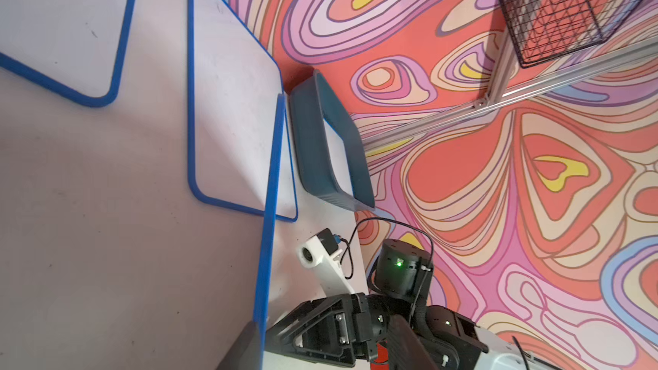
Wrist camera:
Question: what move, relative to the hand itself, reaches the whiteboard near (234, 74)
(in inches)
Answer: 4.5 to the left, 2.6 up, 13.0 forward

